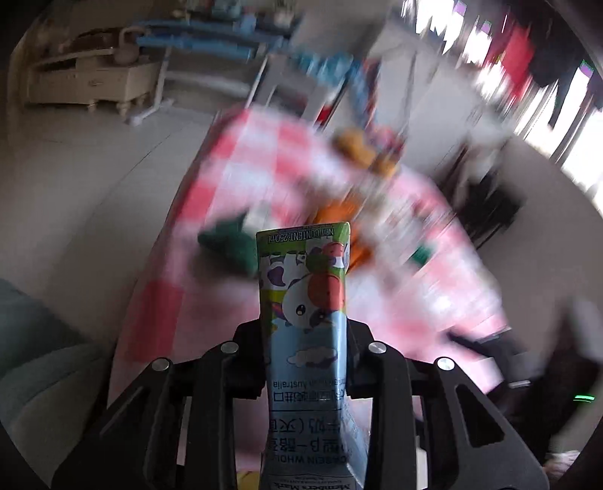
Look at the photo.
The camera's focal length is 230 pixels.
The point at x=458, y=135 is at a depth of 110.7 centimeters.
Comparing the milk carton at x=305, y=302 and the point at x=418, y=213, the smaller distance from the camera belongs to the milk carton at x=305, y=302.
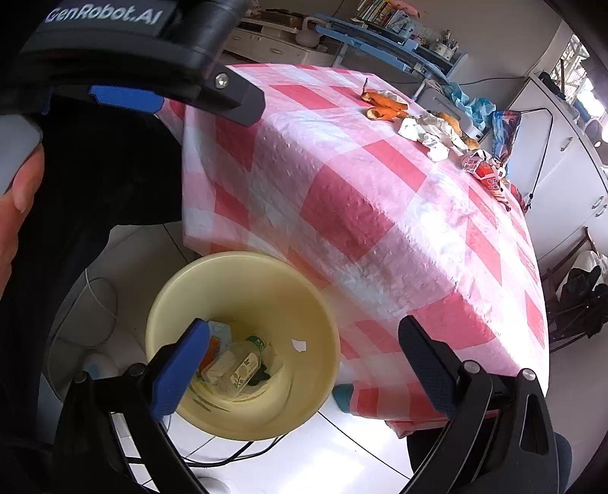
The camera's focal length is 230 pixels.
The bottle at x=239, y=365 is at a depth of 35.1 centimeters.
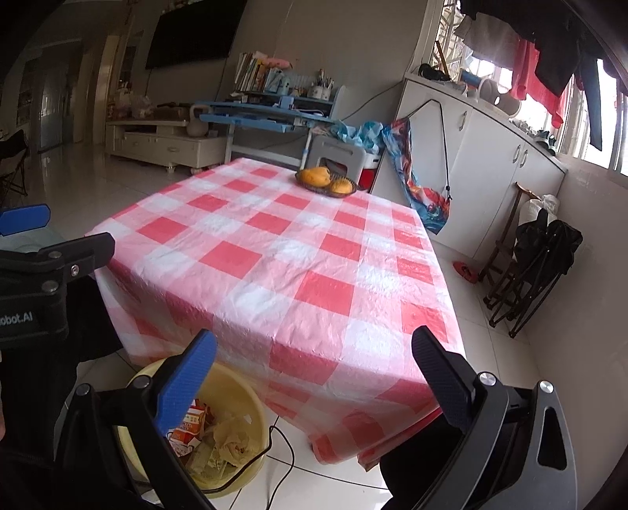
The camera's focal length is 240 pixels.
The point at x=139, y=284 is at a depth of 20.7 centimeters.
